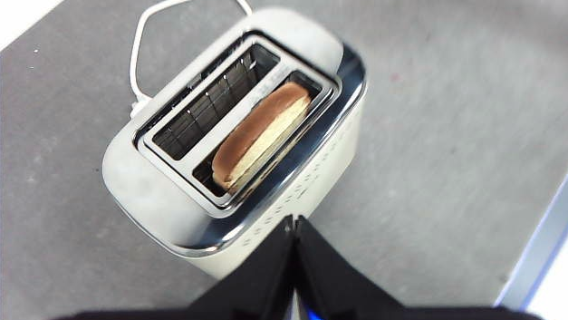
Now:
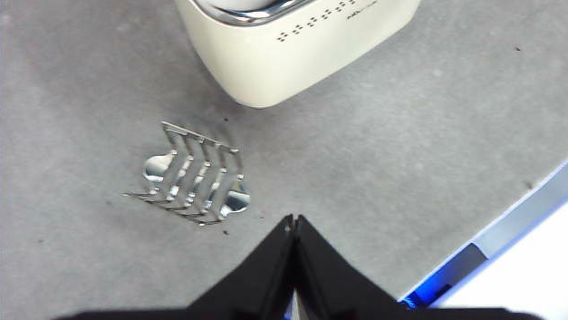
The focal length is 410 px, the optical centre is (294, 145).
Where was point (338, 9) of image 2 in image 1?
[287, 201]
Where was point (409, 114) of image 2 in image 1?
[379, 240]
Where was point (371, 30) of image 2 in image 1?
[322, 186]
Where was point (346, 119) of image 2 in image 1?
hidden
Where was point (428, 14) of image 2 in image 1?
[368, 141]
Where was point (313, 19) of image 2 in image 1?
[269, 218]
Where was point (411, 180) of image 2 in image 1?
hidden
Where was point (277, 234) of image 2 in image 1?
on the gripper
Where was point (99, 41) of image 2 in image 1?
[82, 253]
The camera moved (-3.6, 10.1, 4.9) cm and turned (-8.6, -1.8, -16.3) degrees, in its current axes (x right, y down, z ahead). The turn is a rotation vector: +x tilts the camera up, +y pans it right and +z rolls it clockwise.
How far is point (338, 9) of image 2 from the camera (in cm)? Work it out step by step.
In image 1: (287, 201)
Lens distortion: small
Corrected for the turn = (287, 201) rotated by (8.6, 1.8, 16.3) degrees = (293, 138)
Disparity in y = 138 - 9 = 129 px
Pixels from centre = 138 - 145 = -7 px
Depth = (focal length · move down - pixels from centre · move ahead) / disparity = (410 · 10.1 - (-7) · 4.9) / 129 = (4141 - (-34.3)) / 129 = 4175.3 / 129 = 32.4 cm
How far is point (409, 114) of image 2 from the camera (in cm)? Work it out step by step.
In image 1: (379, 240)
Lens distortion: small
Corrected for the turn = (379, 240) rotated by (8.6, 1.8, 16.3) degrees = (369, 199)
Disparity in y = 199 - 114 = 85 px
Pixels from centre = 199 - 145 = 54 px
Depth = (focal length · move down - pixels from centre · move ahead) / disparity = (410 · 10.1 - 54 · 4.9) / 85 = (4141 - 264.6) / 85 = 3876.4 / 85 = 45.6 cm
